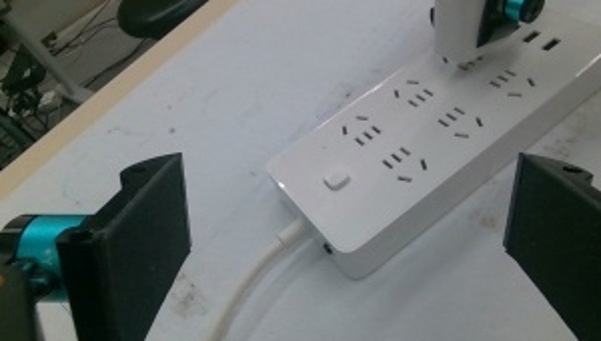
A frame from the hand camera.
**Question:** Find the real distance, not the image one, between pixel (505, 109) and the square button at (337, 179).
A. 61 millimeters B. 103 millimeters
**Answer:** B.

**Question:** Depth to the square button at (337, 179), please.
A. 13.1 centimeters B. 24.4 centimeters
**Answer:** B.

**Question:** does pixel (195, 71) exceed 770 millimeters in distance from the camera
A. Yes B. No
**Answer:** B.

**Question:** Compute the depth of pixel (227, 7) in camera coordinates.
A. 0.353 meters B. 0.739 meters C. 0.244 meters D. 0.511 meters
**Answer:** D.

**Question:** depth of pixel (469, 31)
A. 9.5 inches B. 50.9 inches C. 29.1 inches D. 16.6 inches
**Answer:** A.

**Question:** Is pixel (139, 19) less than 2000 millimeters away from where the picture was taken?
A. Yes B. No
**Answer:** A.

